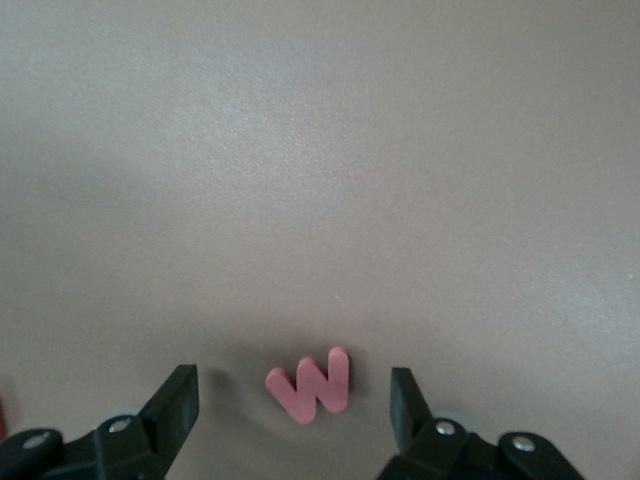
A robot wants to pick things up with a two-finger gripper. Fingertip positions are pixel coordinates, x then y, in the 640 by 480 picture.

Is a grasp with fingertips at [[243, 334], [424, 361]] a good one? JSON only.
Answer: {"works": false, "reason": "slips"}

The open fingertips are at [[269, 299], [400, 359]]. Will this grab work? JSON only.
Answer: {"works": false, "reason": "slips"}

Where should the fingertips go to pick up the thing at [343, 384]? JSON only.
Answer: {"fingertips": [[245, 351], [376, 412]]}

